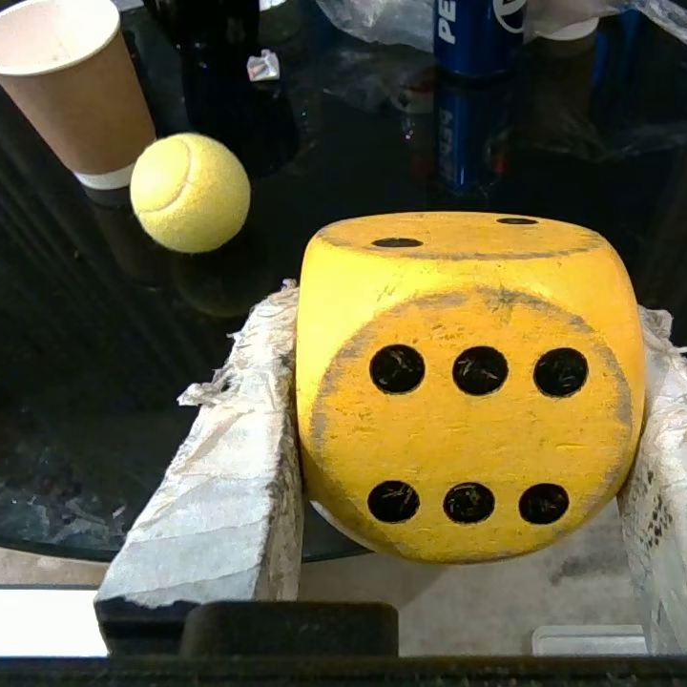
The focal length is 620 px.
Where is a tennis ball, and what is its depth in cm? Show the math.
Pixel: (190, 187)
Endpoints: (130, 193), (250, 193)
Span in the image = 250 - 130 = 120 px
Real span ≈ 6.4 cm
Depth = focal length * real span / span in the image = 620 * 6.4 / 120 = 33.1 cm
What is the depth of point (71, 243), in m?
0.383
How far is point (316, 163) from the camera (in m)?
0.411
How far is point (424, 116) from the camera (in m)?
0.431
